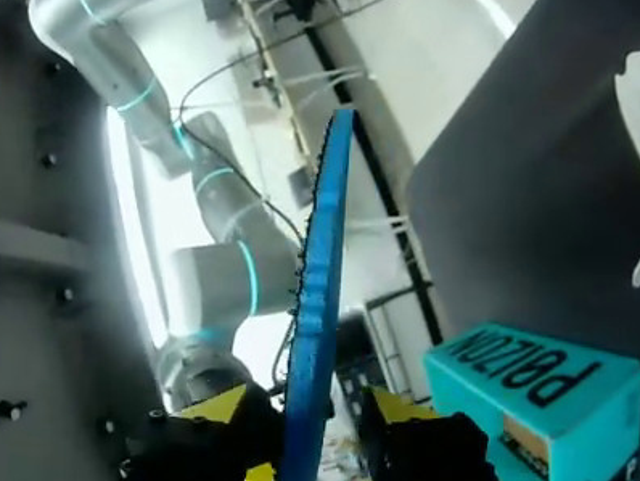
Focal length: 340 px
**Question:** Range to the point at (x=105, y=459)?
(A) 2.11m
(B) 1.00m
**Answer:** A

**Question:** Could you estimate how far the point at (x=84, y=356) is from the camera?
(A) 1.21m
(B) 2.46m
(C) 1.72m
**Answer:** B

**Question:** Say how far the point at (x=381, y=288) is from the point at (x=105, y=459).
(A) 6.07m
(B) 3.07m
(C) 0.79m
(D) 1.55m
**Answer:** B

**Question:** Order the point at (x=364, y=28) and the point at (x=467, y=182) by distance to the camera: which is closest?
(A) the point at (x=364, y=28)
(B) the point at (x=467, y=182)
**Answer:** B

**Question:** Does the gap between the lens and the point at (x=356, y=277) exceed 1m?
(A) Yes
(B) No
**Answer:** A

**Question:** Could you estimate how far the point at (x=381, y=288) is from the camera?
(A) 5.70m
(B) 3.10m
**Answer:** B

